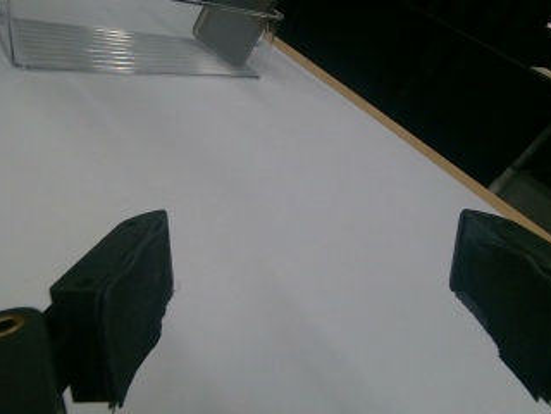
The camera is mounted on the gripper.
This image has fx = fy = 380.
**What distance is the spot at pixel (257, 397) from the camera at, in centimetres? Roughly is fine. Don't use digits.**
sixteen centimetres

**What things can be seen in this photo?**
White tabletop, clear container, grey object, dark gripper fingers

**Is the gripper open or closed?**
The gripper is open, with its two fingers spread apart.

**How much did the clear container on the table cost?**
Can't tell from the photo

